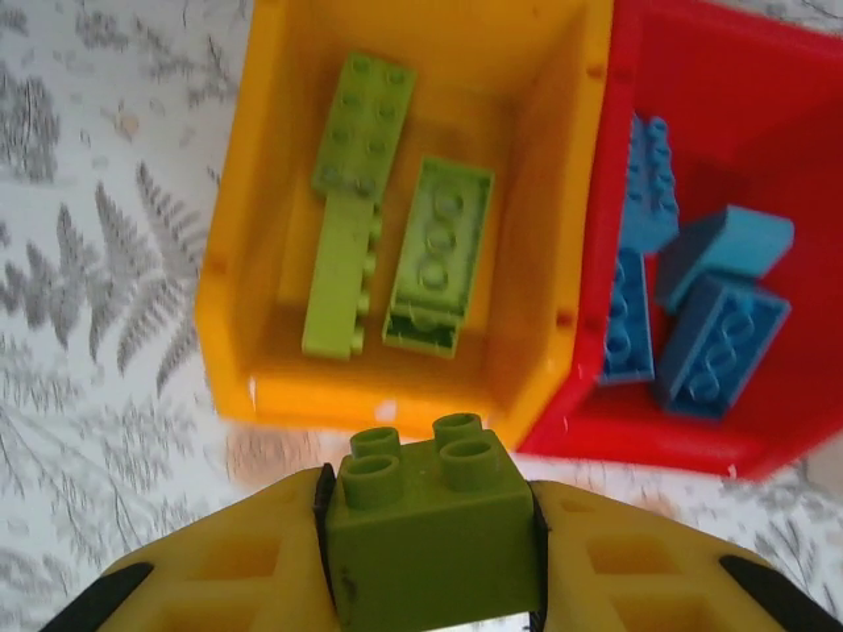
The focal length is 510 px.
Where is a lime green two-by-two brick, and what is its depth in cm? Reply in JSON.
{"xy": [424, 507], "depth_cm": 7.7}
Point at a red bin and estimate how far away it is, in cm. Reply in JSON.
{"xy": [619, 198], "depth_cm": 17.6}
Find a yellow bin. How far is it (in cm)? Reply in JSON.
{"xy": [257, 356], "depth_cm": 20.0}
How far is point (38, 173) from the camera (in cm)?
22.1
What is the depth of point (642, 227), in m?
0.216
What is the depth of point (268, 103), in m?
0.161
